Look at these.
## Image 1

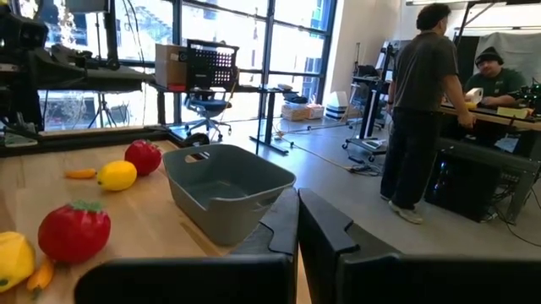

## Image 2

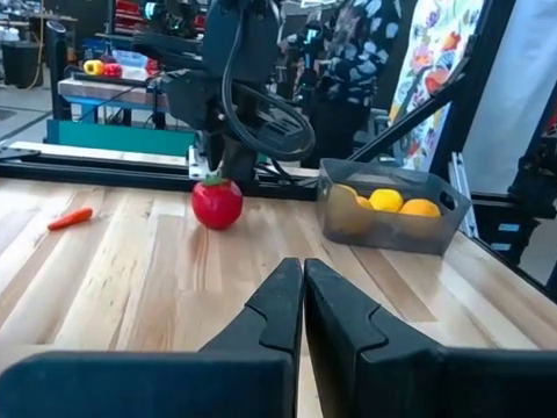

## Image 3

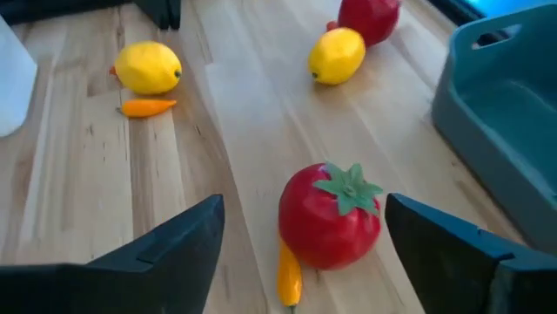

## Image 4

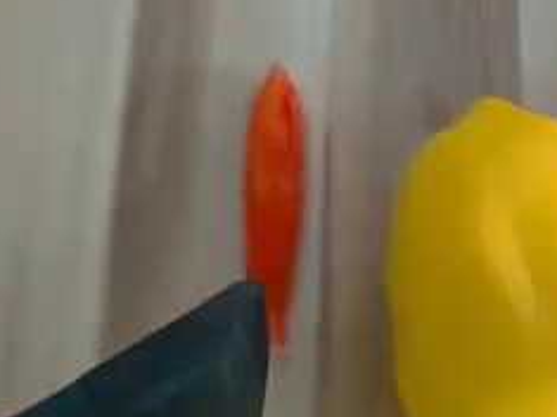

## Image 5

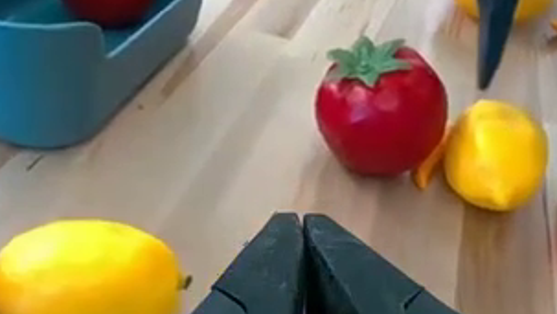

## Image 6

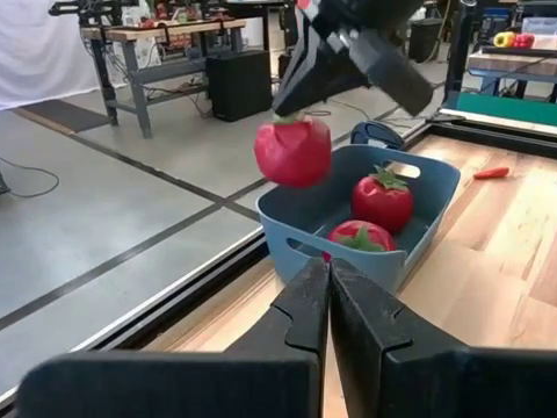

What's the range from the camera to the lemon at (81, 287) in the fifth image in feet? 0.6 feet
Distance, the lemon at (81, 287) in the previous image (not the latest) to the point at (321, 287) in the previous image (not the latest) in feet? 0.4 feet
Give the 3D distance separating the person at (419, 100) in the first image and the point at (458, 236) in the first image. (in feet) 3.8 feet
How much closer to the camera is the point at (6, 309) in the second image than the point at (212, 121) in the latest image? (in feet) 11.8 feet
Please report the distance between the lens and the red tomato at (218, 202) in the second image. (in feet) 1.6 feet
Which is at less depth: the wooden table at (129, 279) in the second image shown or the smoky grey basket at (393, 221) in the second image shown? The wooden table
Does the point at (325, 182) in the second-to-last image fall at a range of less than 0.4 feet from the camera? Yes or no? No
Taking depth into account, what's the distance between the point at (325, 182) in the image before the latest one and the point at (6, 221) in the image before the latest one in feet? 0.5 feet
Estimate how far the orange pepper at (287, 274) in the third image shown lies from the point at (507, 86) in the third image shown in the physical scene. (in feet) 1.0 feet
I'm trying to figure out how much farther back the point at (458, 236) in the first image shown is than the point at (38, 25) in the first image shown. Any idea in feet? 5.5 feet
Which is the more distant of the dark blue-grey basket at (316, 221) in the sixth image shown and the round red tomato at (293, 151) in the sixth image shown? The dark blue-grey basket
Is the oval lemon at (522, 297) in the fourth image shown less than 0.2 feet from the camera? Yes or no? No
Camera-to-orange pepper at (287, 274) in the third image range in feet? 0.6 feet
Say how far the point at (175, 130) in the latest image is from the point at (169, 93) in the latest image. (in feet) 2.3 feet
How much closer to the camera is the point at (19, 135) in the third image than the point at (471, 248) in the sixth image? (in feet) 0.4 feet
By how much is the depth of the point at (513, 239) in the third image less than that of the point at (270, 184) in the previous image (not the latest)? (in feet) 0.3 feet
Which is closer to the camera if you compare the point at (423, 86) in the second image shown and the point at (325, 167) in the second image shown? The point at (325, 167) in the second image shown
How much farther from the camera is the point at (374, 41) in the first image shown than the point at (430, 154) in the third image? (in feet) 17.8 feet
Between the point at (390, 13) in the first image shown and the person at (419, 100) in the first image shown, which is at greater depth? The point at (390, 13) in the first image shown
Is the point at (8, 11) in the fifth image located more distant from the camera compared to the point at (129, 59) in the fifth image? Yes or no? Yes
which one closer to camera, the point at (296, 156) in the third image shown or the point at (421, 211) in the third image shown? The point at (421, 211) in the third image shown
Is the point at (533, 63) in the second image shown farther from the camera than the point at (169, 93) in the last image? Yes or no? No
